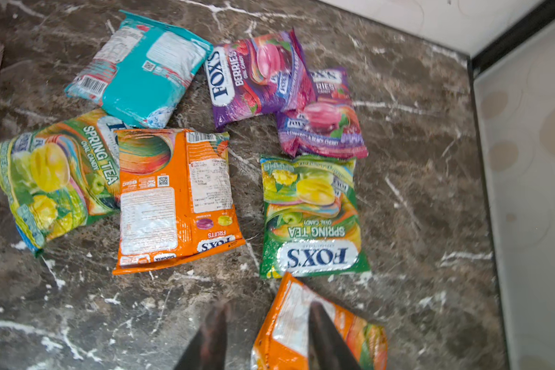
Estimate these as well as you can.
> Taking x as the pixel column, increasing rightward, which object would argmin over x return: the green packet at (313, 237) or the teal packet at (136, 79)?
the teal packet
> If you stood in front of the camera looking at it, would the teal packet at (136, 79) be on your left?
no
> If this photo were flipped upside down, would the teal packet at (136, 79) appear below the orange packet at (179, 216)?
yes
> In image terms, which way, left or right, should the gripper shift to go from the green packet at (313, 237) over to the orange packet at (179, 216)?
left
